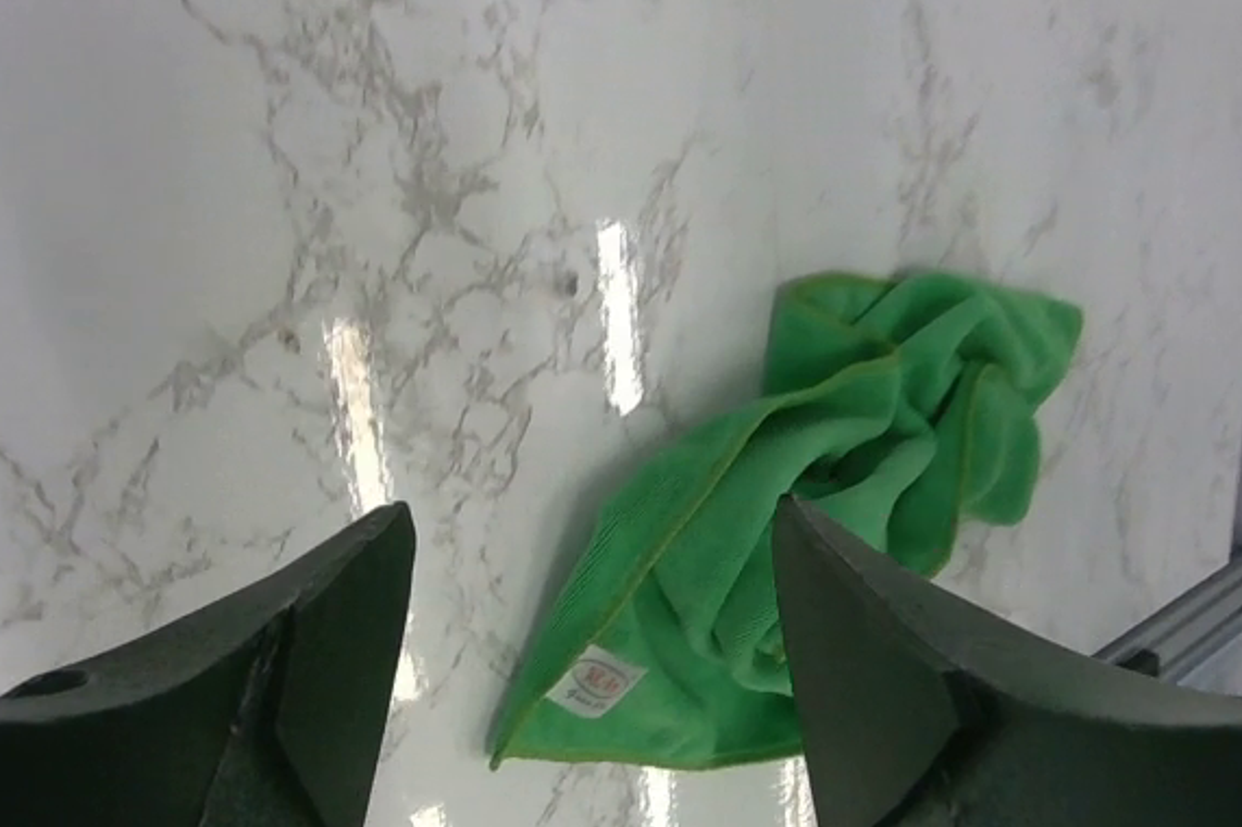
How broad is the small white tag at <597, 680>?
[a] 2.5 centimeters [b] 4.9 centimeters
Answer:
[a]
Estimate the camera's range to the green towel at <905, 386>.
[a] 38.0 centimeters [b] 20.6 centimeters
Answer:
[a]
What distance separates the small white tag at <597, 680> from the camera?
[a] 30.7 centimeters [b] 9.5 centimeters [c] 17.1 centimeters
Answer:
[a]
